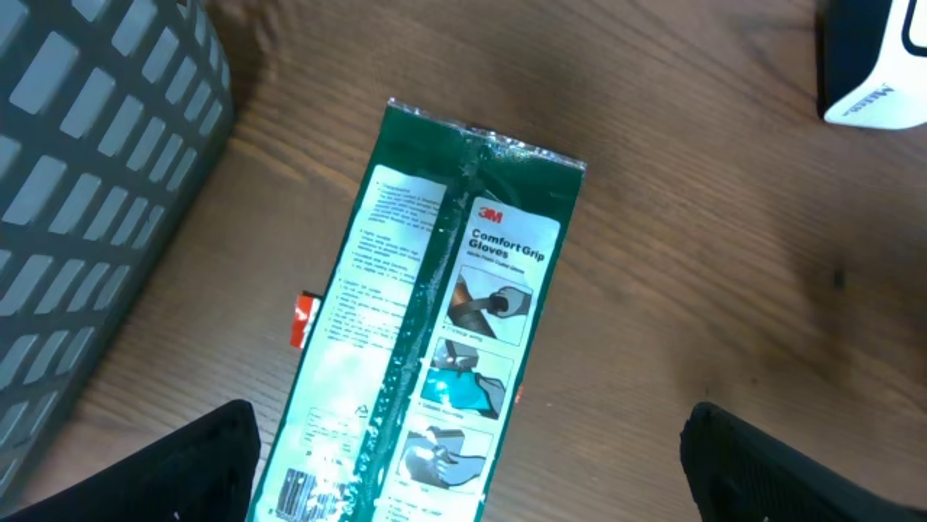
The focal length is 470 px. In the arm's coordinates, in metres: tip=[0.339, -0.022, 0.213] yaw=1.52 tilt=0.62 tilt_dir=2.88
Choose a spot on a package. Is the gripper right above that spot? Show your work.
Package: at (391, 434)
Going straight down, the gripper lands at: (417, 365)
Error right in the image: about -0.015 m
Error up in the image: about -0.042 m
Image right, in the arm's axes = (cos(yaw), sin(yaw)) = (cos(1.52), sin(1.52)) = (0.051, 0.999)
Image up, in the arm's axes = (-sin(yaw), cos(yaw)) = (-0.999, 0.051)
Move = error right * image right + error up * image up = -0.015 * (0.051, 0.999) + (-0.042) * (-0.999, 0.051) = (0.041, -0.017) m
New position = tip + move = (0.339, -0.022) + (0.041, -0.017) = (0.380, -0.039) m
Length of the move = sqrt(0.041^2 + (-0.017)^2) = 0.044 m
Lined up (within 0.02 m)? 0.044 >= 0.02, so no
